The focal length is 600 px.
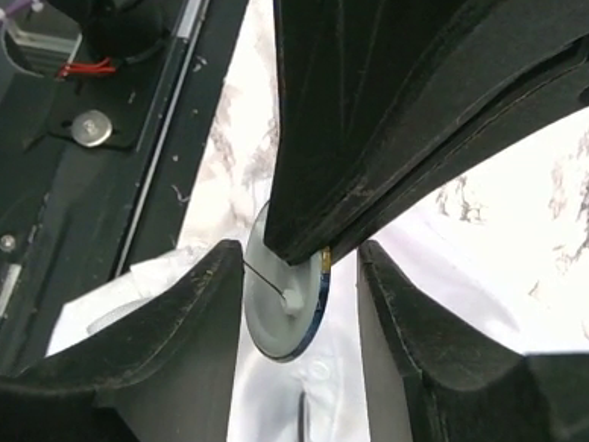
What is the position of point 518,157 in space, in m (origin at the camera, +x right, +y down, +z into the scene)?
(0.174, -0.050, 0.452)

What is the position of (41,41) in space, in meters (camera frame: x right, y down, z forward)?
(-0.206, -0.147, 0.484)

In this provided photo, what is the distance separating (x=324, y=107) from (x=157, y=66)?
380mm

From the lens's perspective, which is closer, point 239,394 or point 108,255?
point 239,394

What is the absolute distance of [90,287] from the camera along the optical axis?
1.374ft

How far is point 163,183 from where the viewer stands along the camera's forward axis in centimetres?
44.8

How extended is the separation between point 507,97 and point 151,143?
386 millimetres

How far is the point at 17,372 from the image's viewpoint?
0.40 meters

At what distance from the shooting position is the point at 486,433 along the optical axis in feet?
0.14

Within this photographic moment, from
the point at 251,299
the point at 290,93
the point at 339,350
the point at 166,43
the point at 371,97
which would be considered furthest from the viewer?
the point at 166,43

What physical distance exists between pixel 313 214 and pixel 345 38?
0.122 ft

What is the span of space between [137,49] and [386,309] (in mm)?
413

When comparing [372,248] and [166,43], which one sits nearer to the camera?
[372,248]

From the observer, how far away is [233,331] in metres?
0.13

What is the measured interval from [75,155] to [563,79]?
1.355ft

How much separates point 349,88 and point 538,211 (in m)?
0.36

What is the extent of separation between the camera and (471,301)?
0.31 meters

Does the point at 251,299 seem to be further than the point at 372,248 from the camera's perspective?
Yes

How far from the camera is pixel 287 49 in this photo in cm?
13.1

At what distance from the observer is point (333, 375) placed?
0.29 m

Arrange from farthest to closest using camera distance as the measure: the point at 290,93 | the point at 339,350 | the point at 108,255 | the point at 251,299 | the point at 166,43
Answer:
1. the point at 166,43
2. the point at 108,255
3. the point at 339,350
4. the point at 251,299
5. the point at 290,93

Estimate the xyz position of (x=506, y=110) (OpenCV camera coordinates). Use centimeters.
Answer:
(3.7, -2.0, 10.2)

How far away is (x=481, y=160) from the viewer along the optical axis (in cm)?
11.7
